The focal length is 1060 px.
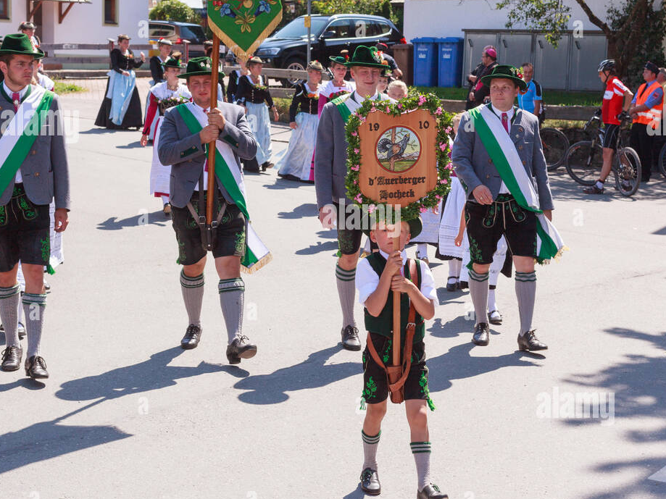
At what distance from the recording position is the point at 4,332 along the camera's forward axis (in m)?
7.35

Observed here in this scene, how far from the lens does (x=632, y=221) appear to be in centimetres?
1315

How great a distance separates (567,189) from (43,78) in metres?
9.22

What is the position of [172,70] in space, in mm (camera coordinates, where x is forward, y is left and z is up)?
(12914, 1932, 2161)

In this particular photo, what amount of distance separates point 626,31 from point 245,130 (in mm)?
16775

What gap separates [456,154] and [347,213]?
0.91 m

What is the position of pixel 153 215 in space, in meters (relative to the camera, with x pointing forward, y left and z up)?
(12.77, 2.13, 0.41)

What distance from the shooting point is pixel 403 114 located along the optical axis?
489cm

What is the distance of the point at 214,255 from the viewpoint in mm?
7278

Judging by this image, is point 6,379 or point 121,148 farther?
point 121,148

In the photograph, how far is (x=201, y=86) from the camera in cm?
715

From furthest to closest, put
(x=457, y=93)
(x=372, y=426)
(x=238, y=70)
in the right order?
(x=457, y=93) → (x=238, y=70) → (x=372, y=426)

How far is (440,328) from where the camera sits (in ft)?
27.1

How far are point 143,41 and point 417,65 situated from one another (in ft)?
64.7

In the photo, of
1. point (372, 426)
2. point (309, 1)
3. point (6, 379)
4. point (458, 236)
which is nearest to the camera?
point (372, 426)

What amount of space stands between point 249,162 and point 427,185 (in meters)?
11.7

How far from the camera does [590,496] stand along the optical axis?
195 inches

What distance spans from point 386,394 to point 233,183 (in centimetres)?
264

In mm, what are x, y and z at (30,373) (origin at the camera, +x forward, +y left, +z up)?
(6716, 1891, -776)

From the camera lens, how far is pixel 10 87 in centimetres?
679

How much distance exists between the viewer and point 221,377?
6875 millimetres

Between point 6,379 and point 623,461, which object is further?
point 6,379

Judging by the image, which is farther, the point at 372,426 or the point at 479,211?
the point at 479,211
